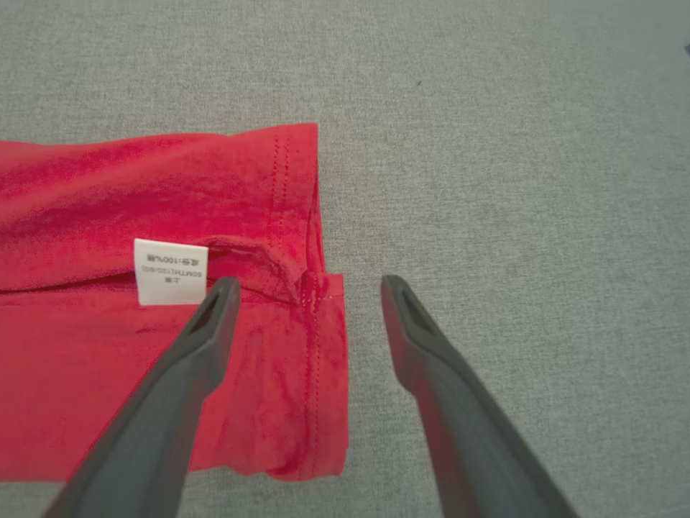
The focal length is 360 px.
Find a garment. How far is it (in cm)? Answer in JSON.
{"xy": [0, 346], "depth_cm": 13.9}
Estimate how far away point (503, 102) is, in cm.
21.0
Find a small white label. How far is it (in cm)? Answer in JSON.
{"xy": [169, 263], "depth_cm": 12.8}
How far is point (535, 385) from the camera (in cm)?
16.5
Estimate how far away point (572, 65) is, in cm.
22.9
